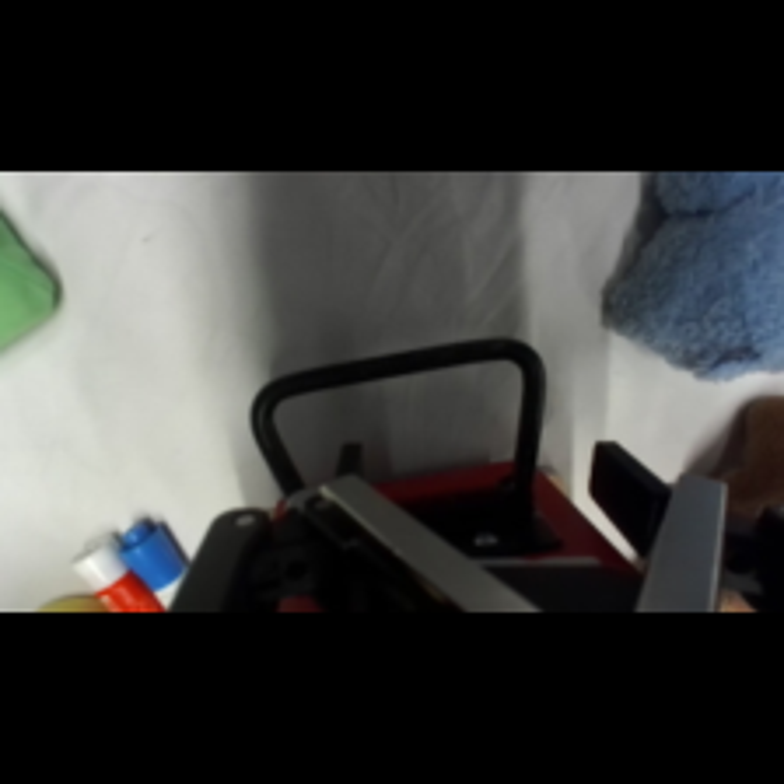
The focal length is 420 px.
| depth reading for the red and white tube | 7.5 inches. |
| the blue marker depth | 7.6 inches. |
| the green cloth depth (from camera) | 6.1 inches. |
